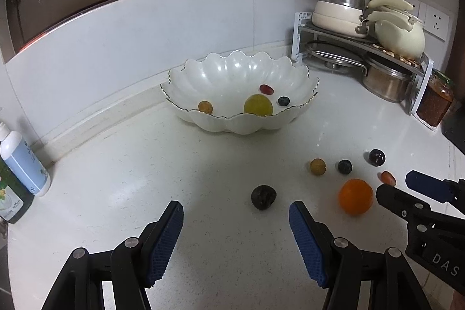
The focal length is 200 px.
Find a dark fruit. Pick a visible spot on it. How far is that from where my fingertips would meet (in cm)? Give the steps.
Where the fingertips would meet: at (236, 204), depth ~ 13.1 cm
Dark fruit: at (264, 195), depth ~ 21.9 cm
Forward = object depth - fingertip depth = 21.9 - 13.1 = 8.8 cm
Right of the fingertips ~ 3.2 cm
Down from the fingertips ~ 1.3 cm
Straight-line distance = sqrt(forward**2 + right**2 + down**2) = sqrt(8.8**2 + 3.2**2 + 1.3**2) = 9.5 cm
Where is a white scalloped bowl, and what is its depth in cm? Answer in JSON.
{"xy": [224, 82], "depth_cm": 43.8}
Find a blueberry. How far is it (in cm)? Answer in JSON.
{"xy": [376, 156], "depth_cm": 25.4}
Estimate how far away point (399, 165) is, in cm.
26.0
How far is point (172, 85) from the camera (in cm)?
35.0
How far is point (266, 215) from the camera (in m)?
0.22
